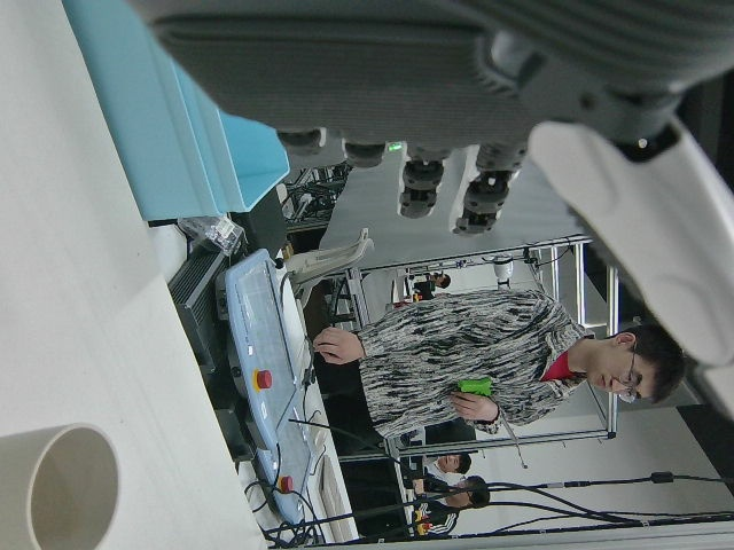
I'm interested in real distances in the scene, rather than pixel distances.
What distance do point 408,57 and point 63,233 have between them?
48.7 cm

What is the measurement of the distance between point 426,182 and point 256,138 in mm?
628

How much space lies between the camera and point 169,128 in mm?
560

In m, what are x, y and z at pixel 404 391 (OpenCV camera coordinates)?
(0.107, 0.358, 1.602)

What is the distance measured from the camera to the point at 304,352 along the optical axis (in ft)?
4.74

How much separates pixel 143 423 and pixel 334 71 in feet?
1.84

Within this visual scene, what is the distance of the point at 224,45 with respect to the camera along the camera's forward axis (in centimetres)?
7.6

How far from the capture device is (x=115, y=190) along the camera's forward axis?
55.6cm

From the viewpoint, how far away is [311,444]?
1307 mm

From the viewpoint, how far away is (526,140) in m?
0.09

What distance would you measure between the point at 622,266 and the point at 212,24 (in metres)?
0.07

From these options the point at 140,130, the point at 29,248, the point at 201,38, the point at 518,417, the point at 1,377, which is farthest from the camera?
the point at 518,417

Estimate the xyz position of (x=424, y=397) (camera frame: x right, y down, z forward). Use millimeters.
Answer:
(169, 376, 1605)

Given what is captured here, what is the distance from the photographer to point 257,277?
919mm

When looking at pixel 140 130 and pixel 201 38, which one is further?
pixel 140 130

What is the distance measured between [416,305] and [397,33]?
1513 millimetres

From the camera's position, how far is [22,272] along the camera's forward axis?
42.1 centimetres

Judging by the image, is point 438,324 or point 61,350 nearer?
point 61,350

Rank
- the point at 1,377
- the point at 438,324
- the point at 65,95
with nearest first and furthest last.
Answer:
the point at 1,377, the point at 65,95, the point at 438,324

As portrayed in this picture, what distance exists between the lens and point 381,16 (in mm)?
69

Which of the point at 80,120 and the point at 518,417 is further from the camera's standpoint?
the point at 518,417

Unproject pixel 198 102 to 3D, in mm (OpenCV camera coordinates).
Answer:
(-176, -177, 549)

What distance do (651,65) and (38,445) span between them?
33.5 cm
